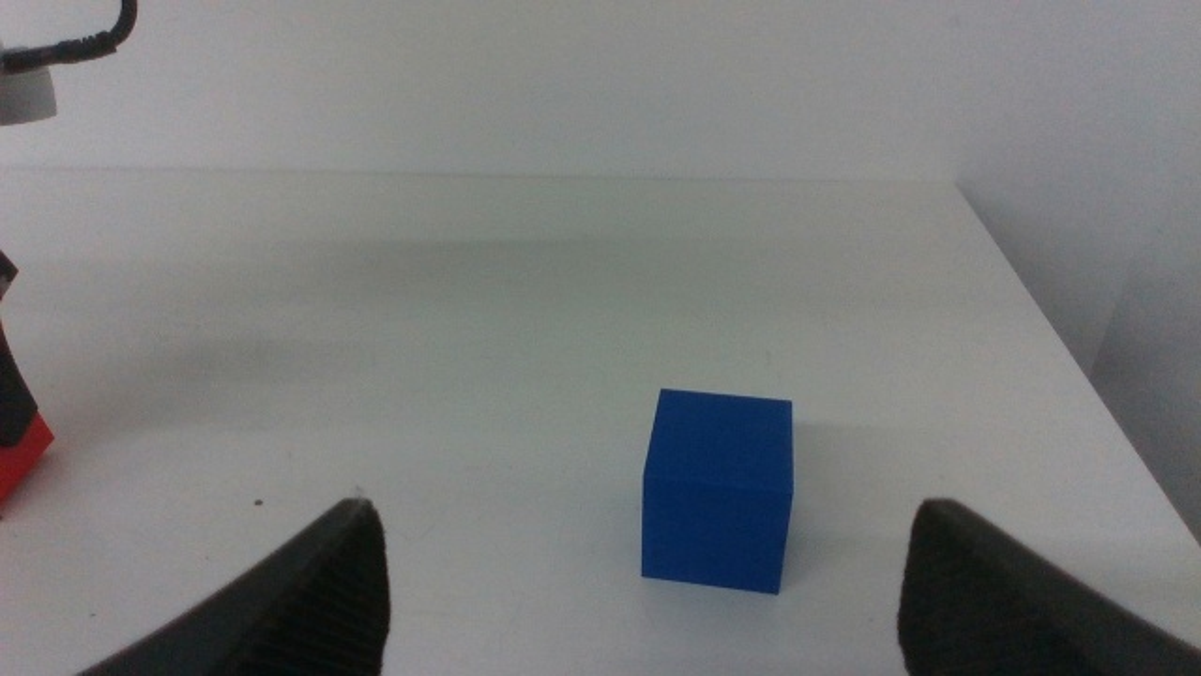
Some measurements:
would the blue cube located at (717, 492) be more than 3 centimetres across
yes

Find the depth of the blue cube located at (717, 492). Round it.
28 centimetres

